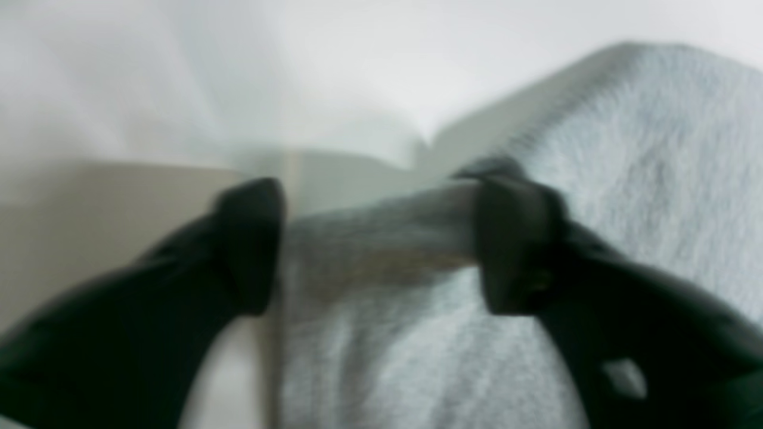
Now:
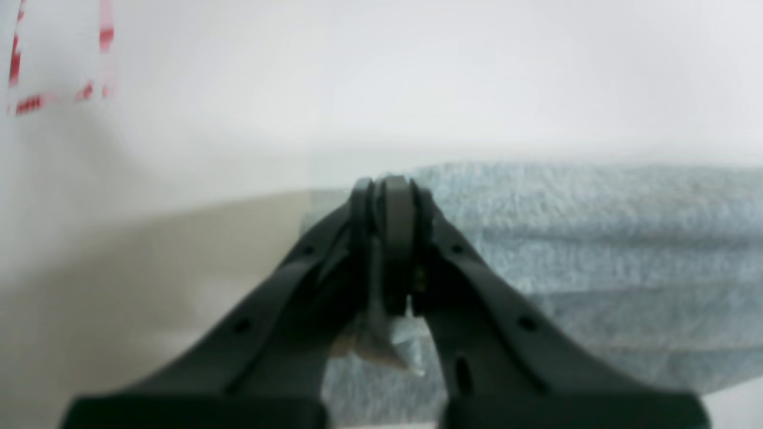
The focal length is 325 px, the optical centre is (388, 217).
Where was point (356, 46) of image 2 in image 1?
[369, 58]
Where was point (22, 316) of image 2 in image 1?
out of view
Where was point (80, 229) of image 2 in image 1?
out of view
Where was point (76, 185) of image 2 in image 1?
out of view
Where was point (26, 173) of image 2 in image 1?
out of view
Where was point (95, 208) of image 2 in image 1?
out of view
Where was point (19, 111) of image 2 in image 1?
out of view
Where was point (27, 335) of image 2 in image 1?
out of view
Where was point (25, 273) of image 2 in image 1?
out of view
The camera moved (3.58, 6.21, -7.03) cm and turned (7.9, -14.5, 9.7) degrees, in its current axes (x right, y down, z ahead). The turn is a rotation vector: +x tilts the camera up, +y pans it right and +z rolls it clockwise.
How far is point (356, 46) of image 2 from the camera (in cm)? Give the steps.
In image 1: (369, 58)
Lens distortion: small
Without the rotation = (369, 58) rotated by (-7.9, 14.5, -9.7) degrees = (429, 108)
Parallax in x = 429 − 356 = 73 px
Pixels from centre = 429 − 388 = 41 px
Depth = (focal length × move right − pixels from centre × move ahead) ÷ parallax = (325 × 3.58 − 41 × (-7.03)) ÷ 73 = (1163.5 − (-288.23)) ÷ 73 = 1451.73 ÷ 73 = 19.9 cm
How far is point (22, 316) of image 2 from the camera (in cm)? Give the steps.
In image 1: out of view, so can't triangulate
Estimated depth ≈ 17.5 cm
